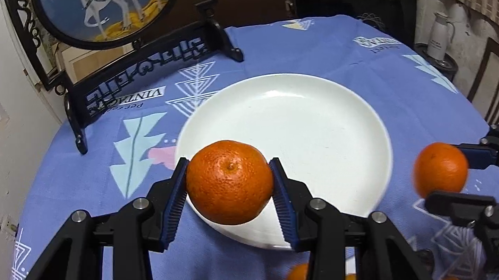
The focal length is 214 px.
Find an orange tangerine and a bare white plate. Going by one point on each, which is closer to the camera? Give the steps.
Orange tangerine: at (230, 182), depth ≈ 9.1 cm
Bare white plate: at (308, 132), depth ≈ 26.7 cm
Comparison: 9.1 < 26.7
Closer to the camera: orange tangerine
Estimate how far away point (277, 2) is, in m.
1.038
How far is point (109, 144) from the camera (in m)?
0.324
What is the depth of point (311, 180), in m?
0.214
